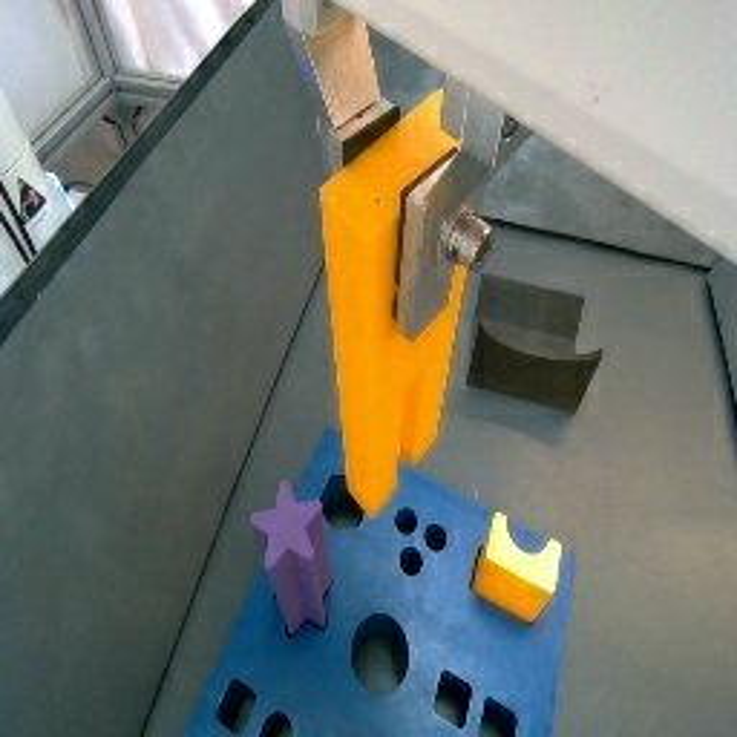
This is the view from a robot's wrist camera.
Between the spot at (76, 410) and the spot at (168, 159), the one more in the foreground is the spot at (76, 410).
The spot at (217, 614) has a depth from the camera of 39 cm.
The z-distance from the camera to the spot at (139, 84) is 89 cm.
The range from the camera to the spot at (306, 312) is 57 cm.
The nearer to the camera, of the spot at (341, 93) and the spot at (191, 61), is the spot at (341, 93).
